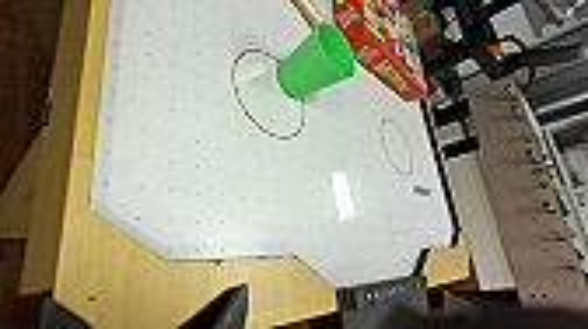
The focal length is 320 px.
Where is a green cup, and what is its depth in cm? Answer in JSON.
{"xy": [320, 64], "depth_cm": 38.5}
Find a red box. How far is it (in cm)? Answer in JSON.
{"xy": [372, 22], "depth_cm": 61.7}
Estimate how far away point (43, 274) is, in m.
0.220
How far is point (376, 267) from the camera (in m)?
0.481
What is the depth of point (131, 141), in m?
0.272
